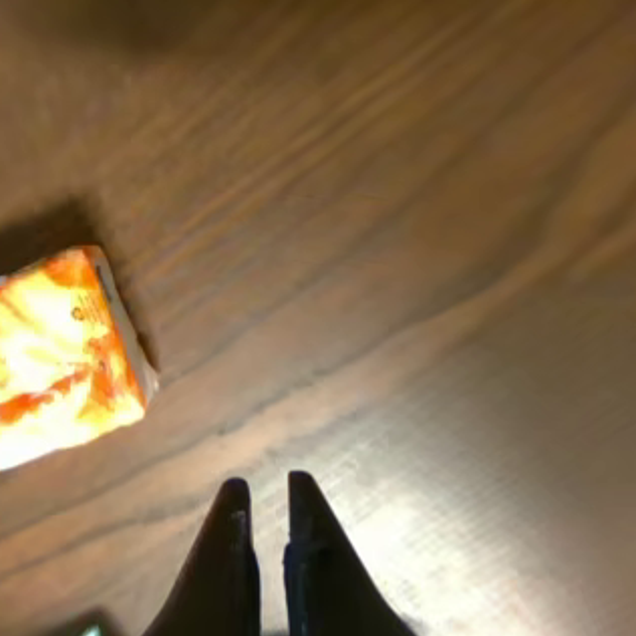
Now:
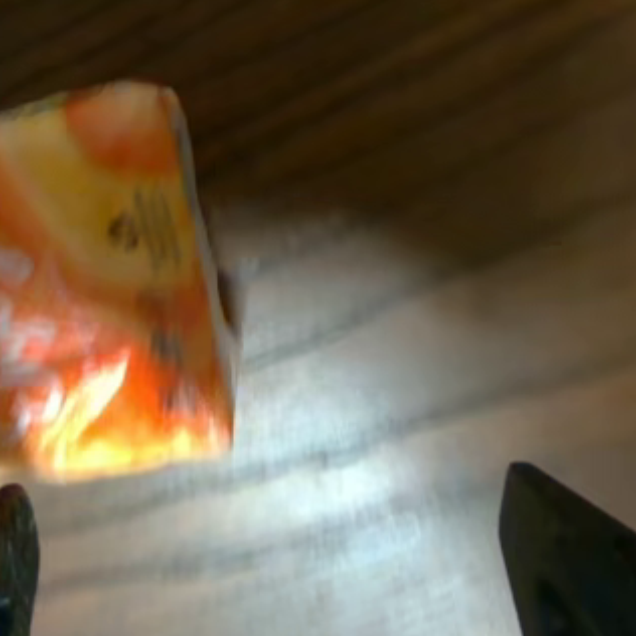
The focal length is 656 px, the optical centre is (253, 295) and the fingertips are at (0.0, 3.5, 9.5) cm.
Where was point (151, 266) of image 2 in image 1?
[91, 328]
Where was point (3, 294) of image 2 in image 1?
[27, 354]
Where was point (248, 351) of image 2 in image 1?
[166, 372]
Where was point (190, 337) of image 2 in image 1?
[119, 361]
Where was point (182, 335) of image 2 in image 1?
[114, 360]
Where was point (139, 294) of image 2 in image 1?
[88, 342]
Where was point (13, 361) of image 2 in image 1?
[35, 385]
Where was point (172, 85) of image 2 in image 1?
[100, 243]
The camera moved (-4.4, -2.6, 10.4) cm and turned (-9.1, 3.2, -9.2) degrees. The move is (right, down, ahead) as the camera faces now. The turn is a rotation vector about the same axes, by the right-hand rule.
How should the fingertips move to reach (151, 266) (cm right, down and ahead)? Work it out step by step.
Same point in image 1: (91, 328)
Lens distortion: small
Corrected for the turn = (91, 328) rotated by (9.1, -3.2, 9.2) degrees = (55, 194)
Disparity in x = 55 - 151 = -96 px
Pixels from centre = 55 - 253 = -198 px
Depth = (focal length · move right - pixels from centre · move ahead) / disparity = (656 · (-4.4) - (-198) · 10.4) / (-96) = (-2886.4 - (-2059.2)) / (-96) = -827.2 / (-96) = 8.6 cm
Right of the camera = (x - centre x) · depth / focal length = (151 - 253) · 8.6 / 656 = -1.3 cm
Down from the camera = (y - centre y) · depth / focal length = (266 - 295) · 8.6 / 656 = -0.4 cm
From the fingertips = (right, down, depth) - fingertips = (-1.3, -0.4, 8.6) - (0.0, 3.5, 9.5) = (-1.3, -3.9, -0.9) cm
Between the fingers? no
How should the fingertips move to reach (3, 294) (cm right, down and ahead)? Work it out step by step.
Same point in image 1: (27, 354)
Lens distortion: small
Corrected for the turn = (27, 354) rotated by (9.1, -3.2, 9.2) degrees = (-14, 209)
Disparity in y = 209 - 294 = -85 px
Pixels from centre = 209 - 295 = -86 px
Depth = (focal length · move down - pixels from centre · move ahead) / disparity = (656 · (-2.6) - (-86) · 10.4) / (-85) = (-1705.6 - (-894.4)) / (-85) = -811.2 / (-85) = 9.5 cm
Right of the camera = (x - centre x) · depth / focal length = (3 - 253) · 9.5 / 656 = -3.6 cm
Down from the camera = (y - centre y) · depth / focal length = (294 - 295) · 9.5 / 656 = 0.0 cm
From the fingertips = (right, down, depth) - fingertips = (-3.6, 0.0, 9.5) - (0.0, 3.5, 9.5) = (-3.6, -3.5, 0.0) cm
Between the fingers? no
